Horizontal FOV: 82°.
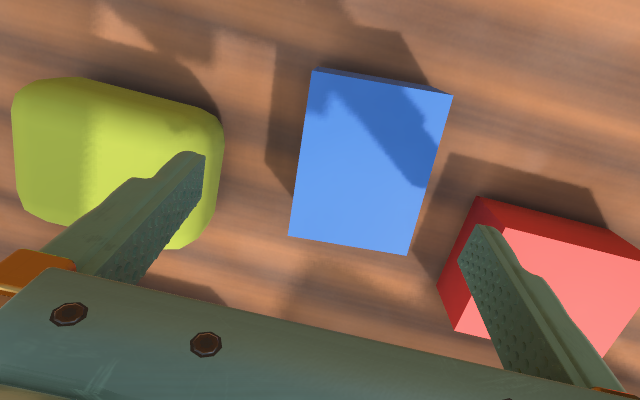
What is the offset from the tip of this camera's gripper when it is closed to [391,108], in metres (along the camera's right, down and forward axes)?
(0.026, -0.047, 0.019)

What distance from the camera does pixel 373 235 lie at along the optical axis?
0.645 feet

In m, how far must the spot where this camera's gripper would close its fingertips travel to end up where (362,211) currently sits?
0.042

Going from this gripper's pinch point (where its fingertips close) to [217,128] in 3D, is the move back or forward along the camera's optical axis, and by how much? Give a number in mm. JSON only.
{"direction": "forward", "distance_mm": 49}

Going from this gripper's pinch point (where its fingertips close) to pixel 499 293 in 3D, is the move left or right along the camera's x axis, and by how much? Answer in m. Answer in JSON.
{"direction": "right", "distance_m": 0.052}

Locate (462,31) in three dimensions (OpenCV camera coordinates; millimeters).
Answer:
(76, -90, 198)

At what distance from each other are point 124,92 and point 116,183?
49mm

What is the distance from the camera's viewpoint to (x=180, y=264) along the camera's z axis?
0.263 meters

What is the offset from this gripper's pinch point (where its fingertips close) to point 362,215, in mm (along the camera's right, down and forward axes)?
(15, 4, 40)

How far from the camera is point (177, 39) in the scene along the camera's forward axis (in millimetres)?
207

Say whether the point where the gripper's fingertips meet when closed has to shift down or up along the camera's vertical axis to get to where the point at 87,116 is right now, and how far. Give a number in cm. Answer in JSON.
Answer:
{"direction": "up", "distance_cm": 4.3}

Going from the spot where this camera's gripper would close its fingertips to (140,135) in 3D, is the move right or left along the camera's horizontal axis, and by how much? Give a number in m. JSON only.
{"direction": "left", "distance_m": 0.091}

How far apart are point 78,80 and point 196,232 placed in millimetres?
99

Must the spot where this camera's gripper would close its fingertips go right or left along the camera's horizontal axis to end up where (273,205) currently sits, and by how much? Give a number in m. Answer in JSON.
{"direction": "left", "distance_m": 0.038}

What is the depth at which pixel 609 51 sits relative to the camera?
0.198 meters

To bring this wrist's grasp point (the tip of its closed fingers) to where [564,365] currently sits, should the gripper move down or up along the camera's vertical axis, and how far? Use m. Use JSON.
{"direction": "down", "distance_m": 0.036}

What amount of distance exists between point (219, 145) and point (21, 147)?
0.092m

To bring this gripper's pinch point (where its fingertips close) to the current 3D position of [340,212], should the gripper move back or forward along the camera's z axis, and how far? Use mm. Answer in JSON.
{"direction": "forward", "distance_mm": 40}

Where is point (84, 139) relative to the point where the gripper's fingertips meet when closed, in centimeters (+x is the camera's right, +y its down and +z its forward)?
(-11.8, -3.3, 2.2)

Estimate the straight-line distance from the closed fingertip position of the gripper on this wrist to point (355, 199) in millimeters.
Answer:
39
